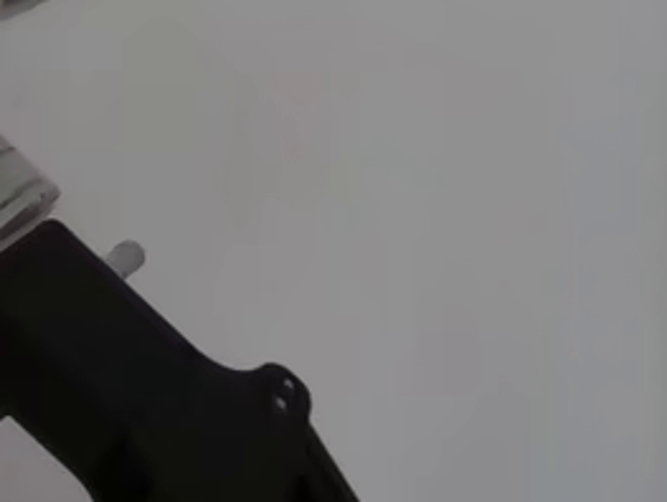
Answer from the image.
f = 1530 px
* **the spot at pixel column 24, row 51/the spot at pixel column 645, row 171 closer to camera:** spot at pixel column 645, row 171
* **the spot at pixel column 566, row 341 depth from viewpoint (inches):** 24.8
* **measured depth of the spot at pixel column 594, row 351 (inches):** 24.3
* **est. distance the spot at pixel column 24, row 51 to the spot at pixel column 183, row 13 (inches):** 7.5
* **distance from camera to the spot at pixel column 516, row 292 (inches):** 25.6
* **the spot at pixel column 412, row 138 depth (from camera) (inches):** 27.4
